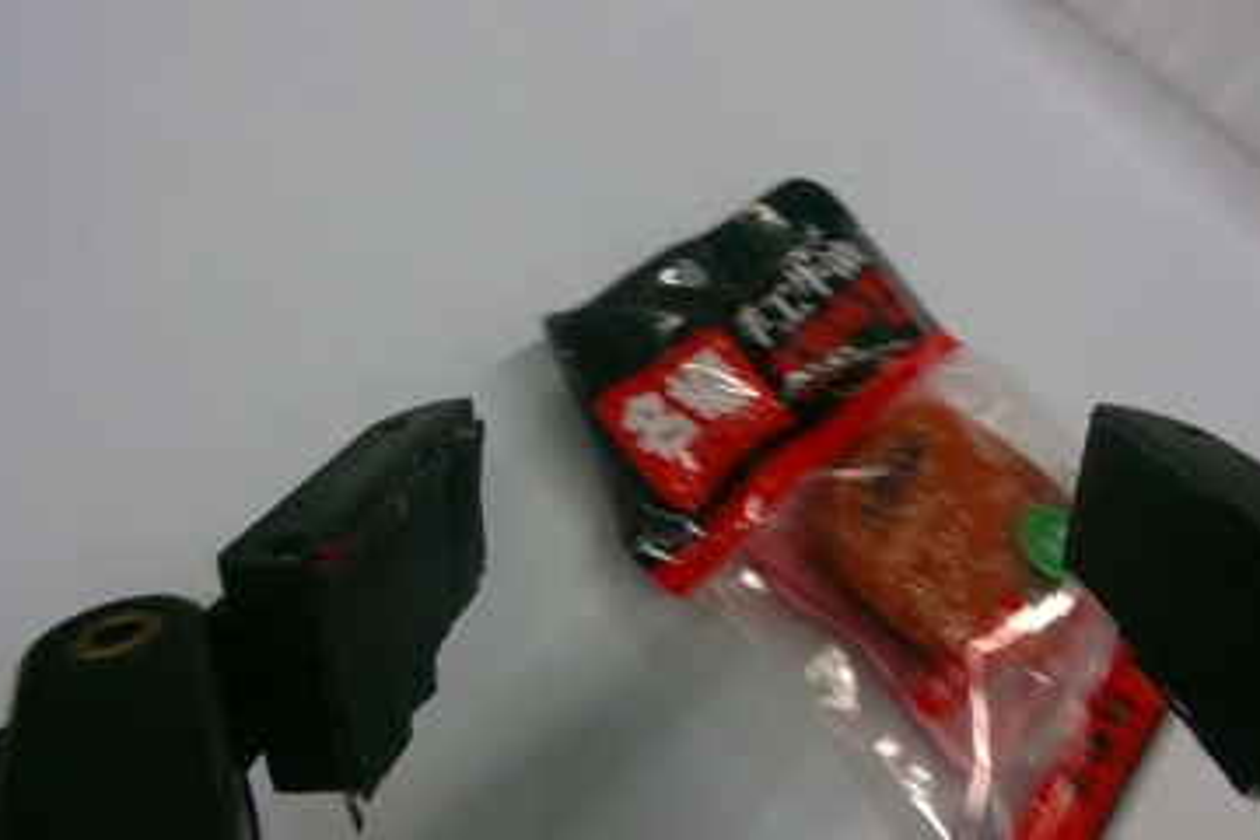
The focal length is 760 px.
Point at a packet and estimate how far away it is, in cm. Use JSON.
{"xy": [838, 467], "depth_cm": 16.7}
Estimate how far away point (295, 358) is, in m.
0.180
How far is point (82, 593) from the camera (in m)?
0.147
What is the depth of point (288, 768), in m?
0.067
